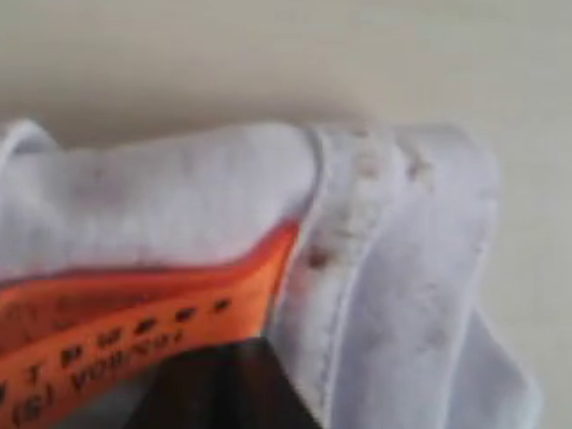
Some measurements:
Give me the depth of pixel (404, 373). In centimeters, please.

About 12.3 centimeters from the camera.

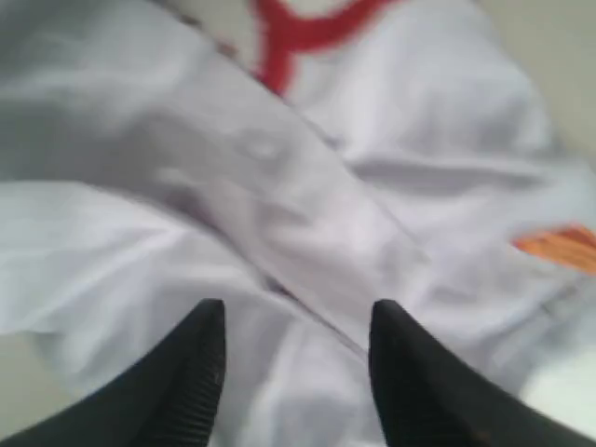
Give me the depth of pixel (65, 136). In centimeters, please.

About 17.3 centimeters from the camera.

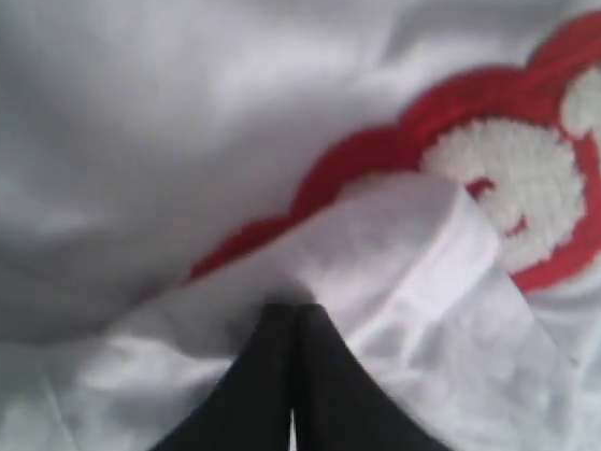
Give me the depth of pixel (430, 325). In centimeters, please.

About 14.2 centimeters from the camera.

